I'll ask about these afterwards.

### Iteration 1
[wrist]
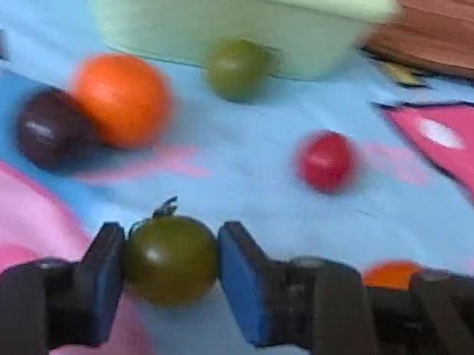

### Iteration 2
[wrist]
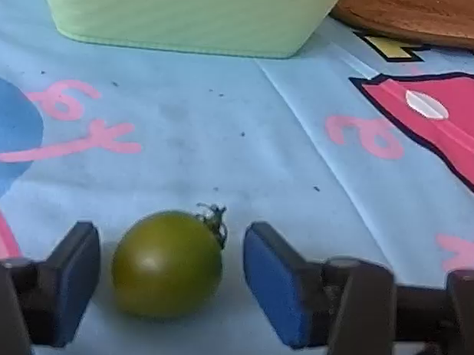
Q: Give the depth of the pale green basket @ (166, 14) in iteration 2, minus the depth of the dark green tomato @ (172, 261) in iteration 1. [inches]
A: 4.6 in
